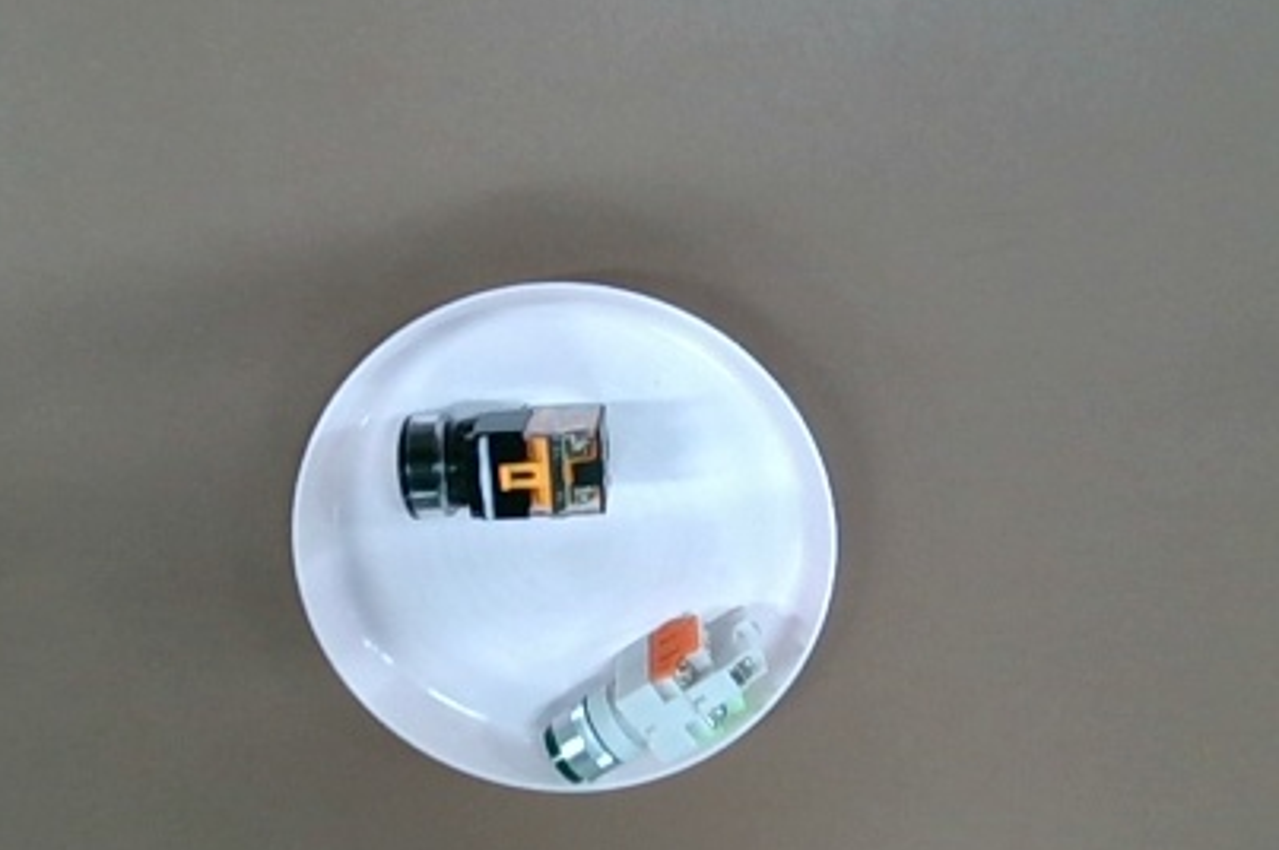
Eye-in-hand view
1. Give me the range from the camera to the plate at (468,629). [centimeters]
44.1 centimeters
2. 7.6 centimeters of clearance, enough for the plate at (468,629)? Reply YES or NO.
NO
